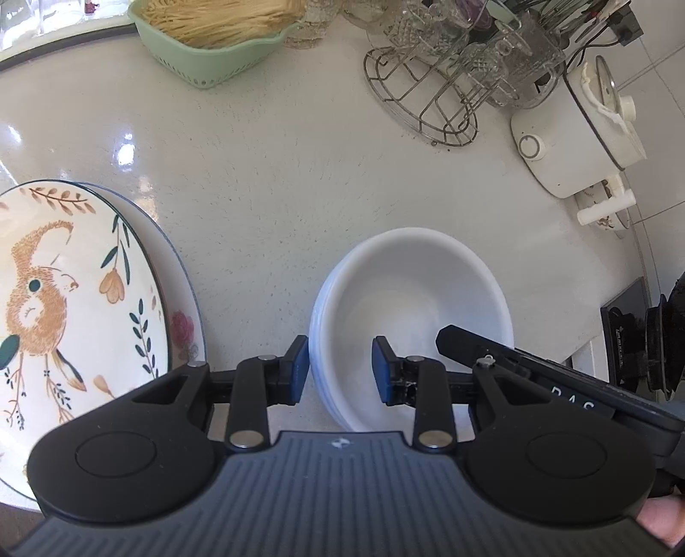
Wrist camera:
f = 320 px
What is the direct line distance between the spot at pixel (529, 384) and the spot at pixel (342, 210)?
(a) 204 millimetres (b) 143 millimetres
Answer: (a) 204 millimetres
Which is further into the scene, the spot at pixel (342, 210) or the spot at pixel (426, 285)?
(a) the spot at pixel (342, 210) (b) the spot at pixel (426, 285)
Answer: (a) the spot at pixel (342, 210)
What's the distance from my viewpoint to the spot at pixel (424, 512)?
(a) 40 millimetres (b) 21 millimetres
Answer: (a) 40 millimetres
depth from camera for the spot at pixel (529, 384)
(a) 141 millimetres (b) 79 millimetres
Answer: (b) 79 millimetres
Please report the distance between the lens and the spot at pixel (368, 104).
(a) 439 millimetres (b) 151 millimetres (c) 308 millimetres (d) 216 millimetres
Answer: (c) 308 millimetres
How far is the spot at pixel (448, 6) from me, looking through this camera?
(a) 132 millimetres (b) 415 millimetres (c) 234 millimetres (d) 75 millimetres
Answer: (c) 234 millimetres
